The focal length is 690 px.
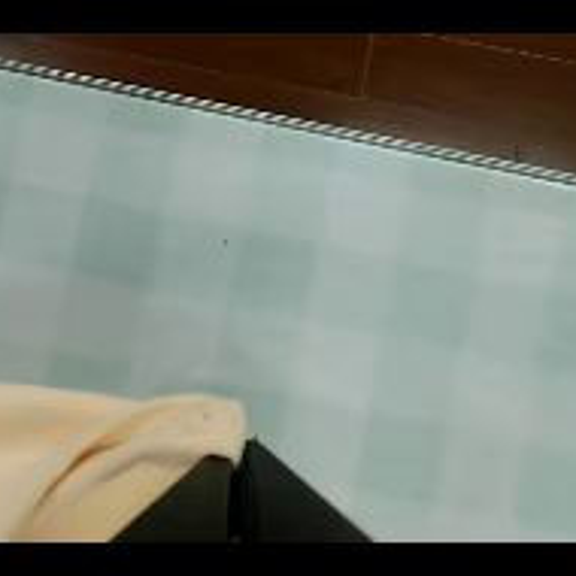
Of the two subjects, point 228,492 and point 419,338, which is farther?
point 419,338

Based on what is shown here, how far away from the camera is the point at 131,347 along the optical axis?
0.335 metres

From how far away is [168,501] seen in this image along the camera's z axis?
0.145 meters

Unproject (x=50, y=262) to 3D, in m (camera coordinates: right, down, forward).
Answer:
(-0.118, -0.013, 0.338)

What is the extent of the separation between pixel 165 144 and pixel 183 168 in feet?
0.051

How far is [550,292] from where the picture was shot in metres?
0.360

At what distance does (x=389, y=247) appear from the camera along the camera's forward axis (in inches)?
14.02

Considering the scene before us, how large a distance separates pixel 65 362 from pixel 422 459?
0.595ft

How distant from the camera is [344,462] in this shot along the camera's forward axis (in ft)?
1.110

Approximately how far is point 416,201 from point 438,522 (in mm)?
159

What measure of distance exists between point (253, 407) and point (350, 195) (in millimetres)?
117

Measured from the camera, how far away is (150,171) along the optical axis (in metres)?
0.349

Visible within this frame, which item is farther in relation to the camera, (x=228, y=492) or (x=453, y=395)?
(x=453, y=395)

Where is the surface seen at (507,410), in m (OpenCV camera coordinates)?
(0.108, 0.061, 0.350)

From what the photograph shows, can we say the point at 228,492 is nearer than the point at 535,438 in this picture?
Yes

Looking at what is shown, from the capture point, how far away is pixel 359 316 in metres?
0.349

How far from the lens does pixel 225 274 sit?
34.6 centimetres

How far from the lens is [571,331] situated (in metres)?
0.360

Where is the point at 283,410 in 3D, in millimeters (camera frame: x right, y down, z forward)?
(-2, 60, 339)

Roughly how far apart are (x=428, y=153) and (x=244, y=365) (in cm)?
14.3

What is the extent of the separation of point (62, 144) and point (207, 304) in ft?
0.360
